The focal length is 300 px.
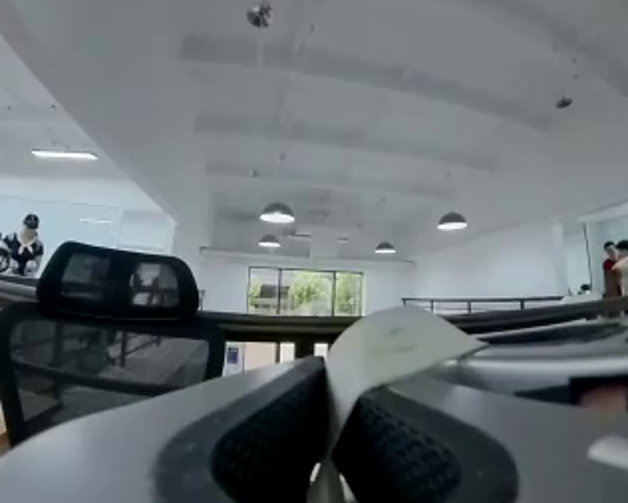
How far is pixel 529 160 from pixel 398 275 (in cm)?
390.3

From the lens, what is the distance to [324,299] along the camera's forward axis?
6.865m

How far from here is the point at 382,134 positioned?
445.2 centimetres

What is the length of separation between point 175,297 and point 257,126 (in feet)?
13.906

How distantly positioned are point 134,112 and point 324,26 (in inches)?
84.18

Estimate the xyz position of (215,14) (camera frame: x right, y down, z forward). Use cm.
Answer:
(-101.8, -238.8, 241.3)

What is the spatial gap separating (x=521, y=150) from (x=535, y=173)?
502 millimetres

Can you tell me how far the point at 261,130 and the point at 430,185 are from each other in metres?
3.574

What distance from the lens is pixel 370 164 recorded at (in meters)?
5.138

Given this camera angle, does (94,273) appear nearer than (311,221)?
Yes

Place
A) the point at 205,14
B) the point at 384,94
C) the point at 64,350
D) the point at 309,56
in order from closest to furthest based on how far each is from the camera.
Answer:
the point at 64,350 < the point at 205,14 < the point at 309,56 < the point at 384,94

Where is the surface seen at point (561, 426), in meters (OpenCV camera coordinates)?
(0.058, 0.043, 0.055)

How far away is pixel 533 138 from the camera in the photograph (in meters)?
4.185

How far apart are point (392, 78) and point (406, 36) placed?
2.201ft

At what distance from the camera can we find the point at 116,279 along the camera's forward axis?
64.3cm

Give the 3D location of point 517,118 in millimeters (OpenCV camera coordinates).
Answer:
(3052, -1906, 3676)

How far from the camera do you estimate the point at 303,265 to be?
690.9 cm

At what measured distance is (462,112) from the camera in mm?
3778

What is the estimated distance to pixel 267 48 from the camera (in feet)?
9.469

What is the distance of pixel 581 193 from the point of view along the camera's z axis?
12.933 ft

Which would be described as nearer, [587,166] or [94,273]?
[94,273]

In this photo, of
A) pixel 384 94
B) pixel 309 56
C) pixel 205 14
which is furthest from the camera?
pixel 384 94

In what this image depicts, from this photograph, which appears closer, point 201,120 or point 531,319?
point 531,319
